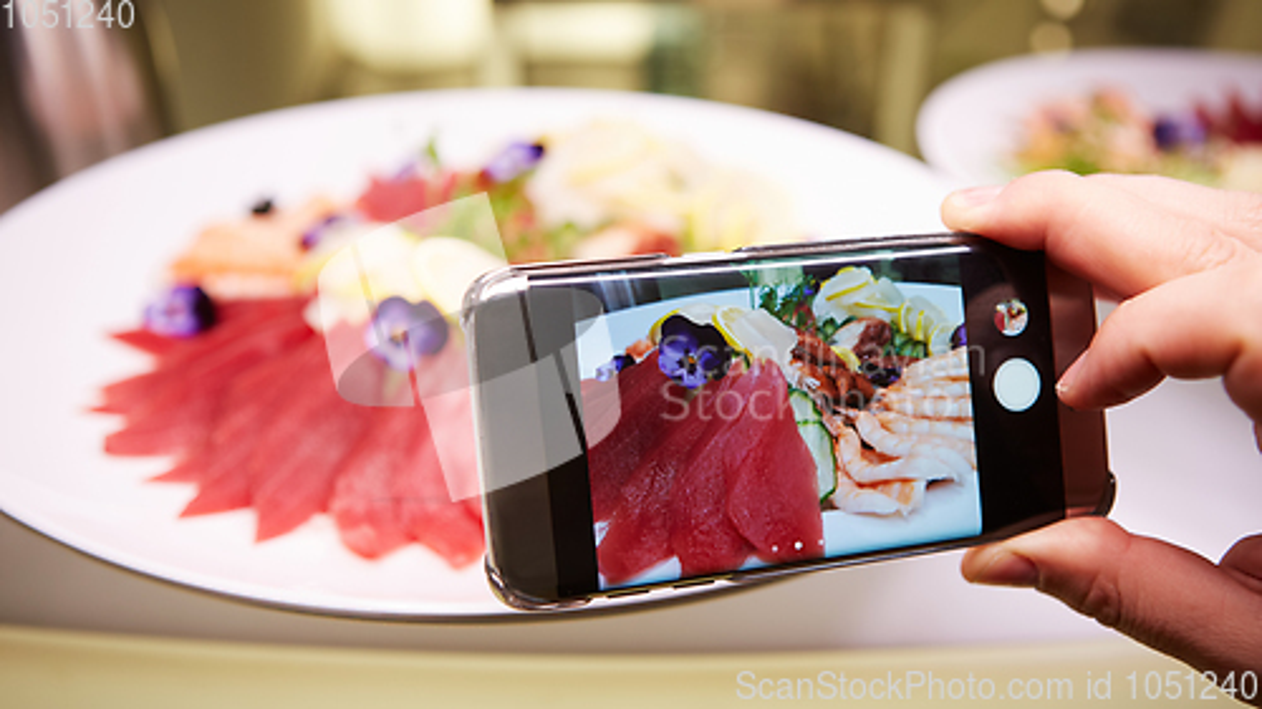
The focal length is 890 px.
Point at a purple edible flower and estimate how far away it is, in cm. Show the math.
Pixel: (405, 331)
Edge pixels: (364, 339), (445, 324)
Apparent size = sqrt((445 - 364)^2 + (339 - 324)^2) = 82 px
True size: about 2.7 cm
Distance from the camera = focal length * true size / apparent size = 890 * 2.7 / 82 = 29.3 cm
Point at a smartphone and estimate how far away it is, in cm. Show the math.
Pixel: (771, 412)
Edge pixels: (478, 437), (1094, 412)
Apparent size = sqrt((1094 - 478)^2 + (437 - 412)^2) = 617 px
True size: about 15.2 cm
Distance from the camera = focal length * true size / apparent size = 890 * 15.2 / 617 = 21.9 cm
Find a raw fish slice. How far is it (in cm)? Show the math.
Pixel: (304, 450)
Edge pixels: (263, 538), (357, 329)
Apparent size = sqrt((357 - 263)^2 + (538 - 329)^2) = 229 px
True size: about 6.9 cm
Distance from the camera = focal length * true size / apparent size = 890 * 6.9 / 229 = 26.8 cm
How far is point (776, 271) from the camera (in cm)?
21.8
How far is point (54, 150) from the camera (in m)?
0.419
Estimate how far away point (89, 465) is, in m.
0.263
